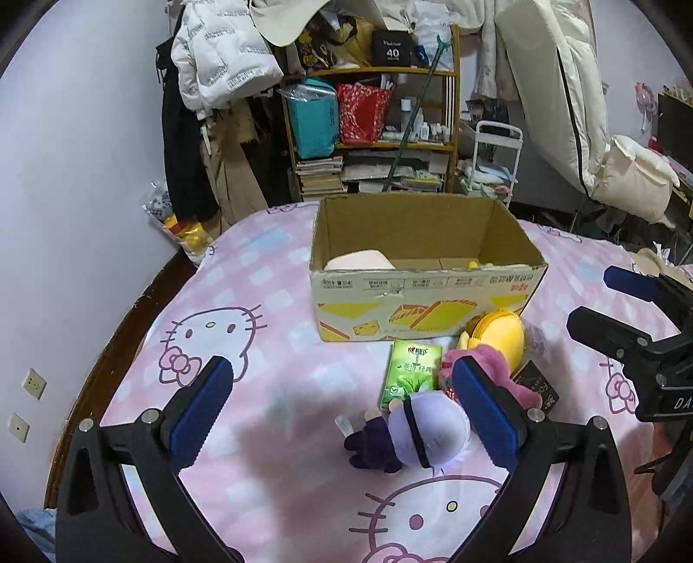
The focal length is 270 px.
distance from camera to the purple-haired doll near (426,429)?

About 6.9 in.

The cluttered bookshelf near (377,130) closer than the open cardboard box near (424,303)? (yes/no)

No.

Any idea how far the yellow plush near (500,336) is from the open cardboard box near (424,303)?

About 3.5 in.

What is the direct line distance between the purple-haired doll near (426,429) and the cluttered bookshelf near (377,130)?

About 41.2 in.

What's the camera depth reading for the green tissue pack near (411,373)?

About 9.5 in.

